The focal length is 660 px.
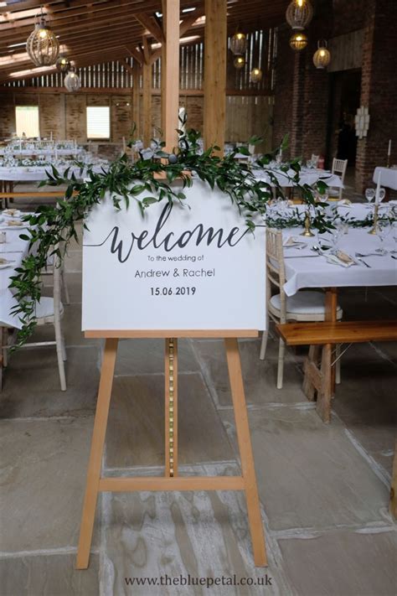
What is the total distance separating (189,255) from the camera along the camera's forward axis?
2221mm

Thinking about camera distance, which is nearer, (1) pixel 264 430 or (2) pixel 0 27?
(1) pixel 264 430

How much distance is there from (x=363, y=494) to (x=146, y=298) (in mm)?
1366

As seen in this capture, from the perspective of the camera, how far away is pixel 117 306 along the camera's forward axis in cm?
221

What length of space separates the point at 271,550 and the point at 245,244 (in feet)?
3.81

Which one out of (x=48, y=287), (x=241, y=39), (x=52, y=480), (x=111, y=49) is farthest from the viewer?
(x=111, y=49)

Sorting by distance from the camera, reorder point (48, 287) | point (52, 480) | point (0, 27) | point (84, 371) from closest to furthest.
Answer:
point (52, 480), point (84, 371), point (48, 287), point (0, 27)

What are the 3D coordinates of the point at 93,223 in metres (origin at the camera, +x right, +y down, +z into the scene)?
(-0.35, -0.25, 2.16)

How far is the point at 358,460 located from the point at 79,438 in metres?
1.38

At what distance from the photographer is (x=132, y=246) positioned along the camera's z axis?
2189 mm

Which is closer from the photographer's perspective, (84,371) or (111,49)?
(84,371)

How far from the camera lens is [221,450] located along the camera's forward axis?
3195 mm

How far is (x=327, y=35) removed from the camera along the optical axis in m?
15.2

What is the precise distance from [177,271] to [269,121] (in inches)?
704

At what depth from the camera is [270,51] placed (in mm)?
19047

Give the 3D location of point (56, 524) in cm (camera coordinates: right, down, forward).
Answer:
(-56, 90, 260)

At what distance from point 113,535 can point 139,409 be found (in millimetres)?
1124

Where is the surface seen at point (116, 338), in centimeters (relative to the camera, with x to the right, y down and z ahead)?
(-28, 14, 227)

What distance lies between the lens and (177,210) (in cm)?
217

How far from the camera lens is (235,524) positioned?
2619 mm

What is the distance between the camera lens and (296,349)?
4605 millimetres

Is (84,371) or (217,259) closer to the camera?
(217,259)

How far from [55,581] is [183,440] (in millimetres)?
1123
